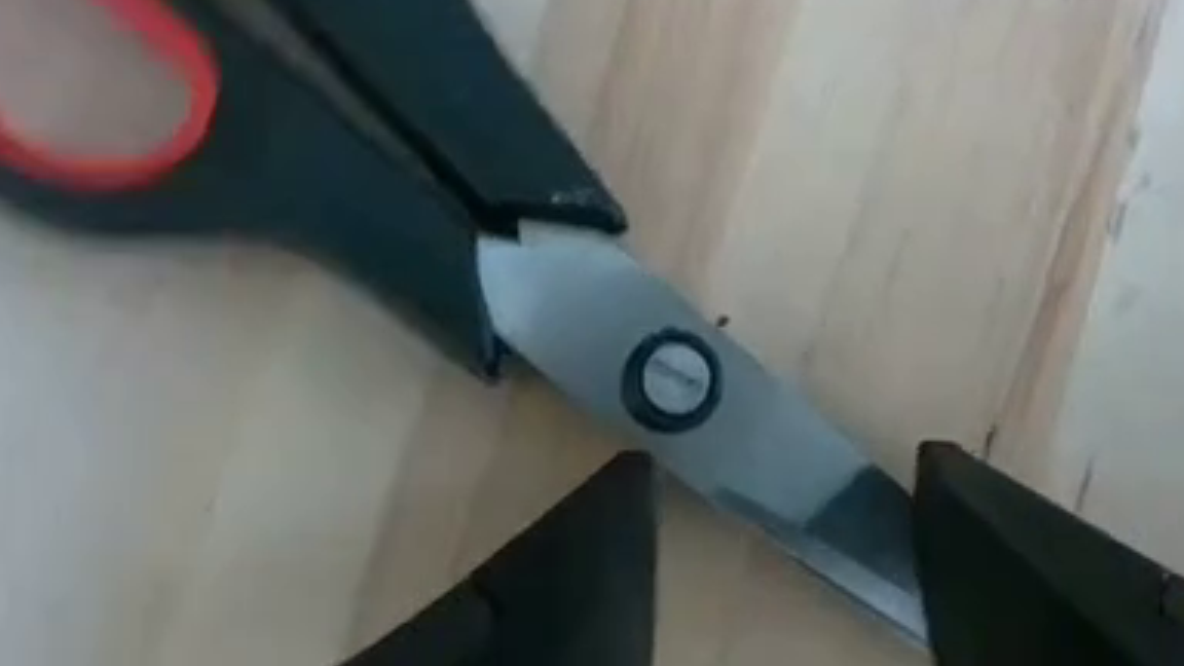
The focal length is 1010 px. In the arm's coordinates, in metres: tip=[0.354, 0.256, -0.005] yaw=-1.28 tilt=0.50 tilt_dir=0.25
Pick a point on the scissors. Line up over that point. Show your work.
Scissors: at (439, 195)
Spot straight below the gripper: (805, 502)
Offset right in the image ≈ -0.037 m
Offset up in the image ≈ 0.031 m
Image right, in the arm's axes = (cos(yaw), sin(yaw)) = (cos(-1.28), sin(-1.28)) = (0.287, -0.958)
Image up, in the arm's axes = (-sin(yaw), cos(yaw)) = (0.958, 0.287)
Move = offset right × image right + offset up × image up = -0.037 × (0.287, -0.958) + 0.031 × (0.958, 0.287) = (0.019, 0.044) m
Target = tip + move = (0.354, 0.256) + (0.019, 0.044) = (0.373, 0.300) m
Length of the move = √(0.019² + 0.044²) = 0.048 m
Lined up before moving (within 0.02 m)? 0.048 ≥ 0.02, so no
